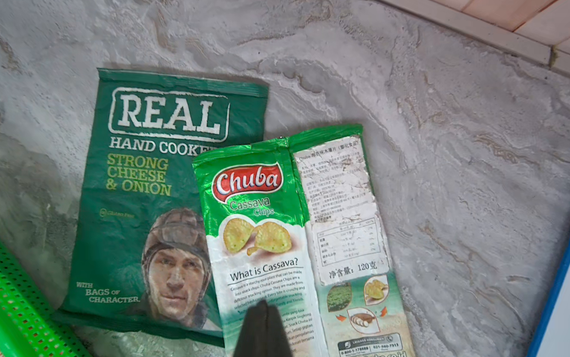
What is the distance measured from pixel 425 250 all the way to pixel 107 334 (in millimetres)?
352

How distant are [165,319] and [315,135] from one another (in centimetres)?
23.7

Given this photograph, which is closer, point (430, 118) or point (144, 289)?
point (144, 289)

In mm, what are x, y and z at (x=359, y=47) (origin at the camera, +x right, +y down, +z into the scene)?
(84, -142, 329)

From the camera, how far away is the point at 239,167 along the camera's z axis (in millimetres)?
303

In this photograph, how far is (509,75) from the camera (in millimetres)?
333

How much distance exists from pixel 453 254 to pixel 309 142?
191mm

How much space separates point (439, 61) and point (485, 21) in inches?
3.15

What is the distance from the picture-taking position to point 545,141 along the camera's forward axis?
1.090 ft

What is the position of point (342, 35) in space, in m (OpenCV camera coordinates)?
(0.065, -0.156, 0.329)

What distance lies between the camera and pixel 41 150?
31.2cm

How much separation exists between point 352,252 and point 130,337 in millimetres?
255

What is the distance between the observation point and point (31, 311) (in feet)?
0.823

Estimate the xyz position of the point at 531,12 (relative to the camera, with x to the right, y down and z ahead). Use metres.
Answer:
(0.264, -0.167, 0.316)

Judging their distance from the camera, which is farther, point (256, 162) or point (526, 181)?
point (526, 181)

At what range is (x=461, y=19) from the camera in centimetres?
34.3

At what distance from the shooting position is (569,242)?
0.322 m

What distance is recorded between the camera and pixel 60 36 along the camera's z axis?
318 millimetres

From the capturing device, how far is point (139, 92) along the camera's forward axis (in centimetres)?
31.3

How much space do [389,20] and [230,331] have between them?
36.2cm
